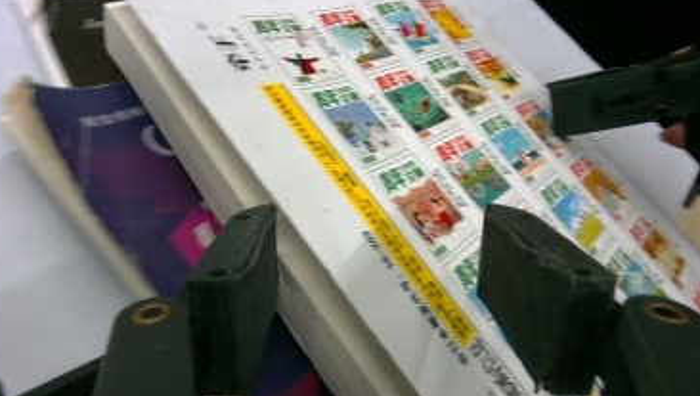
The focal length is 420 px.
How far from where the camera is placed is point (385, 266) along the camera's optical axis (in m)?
0.119

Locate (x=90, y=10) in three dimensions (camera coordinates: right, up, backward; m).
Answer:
(-0.102, 0.074, -0.162)

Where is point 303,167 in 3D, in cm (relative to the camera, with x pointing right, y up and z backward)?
(-1.4, 0.9, -12.5)

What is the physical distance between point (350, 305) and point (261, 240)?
4.0cm

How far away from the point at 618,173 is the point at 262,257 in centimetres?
20.8

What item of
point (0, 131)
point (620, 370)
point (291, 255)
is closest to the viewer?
point (620, 370)

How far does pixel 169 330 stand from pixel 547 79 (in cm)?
31.4

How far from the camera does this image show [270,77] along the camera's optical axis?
0.456 ft

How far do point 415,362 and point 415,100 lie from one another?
103 millimetres

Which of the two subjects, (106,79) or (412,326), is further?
(106,79)

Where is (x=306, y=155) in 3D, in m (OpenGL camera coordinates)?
(-0.013, 0.013, -0.128)

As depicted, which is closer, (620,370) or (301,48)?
(620,370)

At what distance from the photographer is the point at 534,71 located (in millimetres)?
299

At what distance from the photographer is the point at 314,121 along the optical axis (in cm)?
13.7

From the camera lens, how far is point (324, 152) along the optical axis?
0.132 m

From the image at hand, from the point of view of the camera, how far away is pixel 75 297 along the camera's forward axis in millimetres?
118

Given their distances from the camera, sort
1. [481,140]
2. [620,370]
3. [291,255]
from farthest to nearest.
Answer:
[481,140], [291,255], [620,370]

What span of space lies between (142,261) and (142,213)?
0.58 inches

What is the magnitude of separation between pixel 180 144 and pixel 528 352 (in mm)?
110

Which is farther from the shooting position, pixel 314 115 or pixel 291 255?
pixel 314 115

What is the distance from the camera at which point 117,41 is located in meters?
0.135

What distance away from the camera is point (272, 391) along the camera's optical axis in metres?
0.109

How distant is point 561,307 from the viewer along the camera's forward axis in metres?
0.068
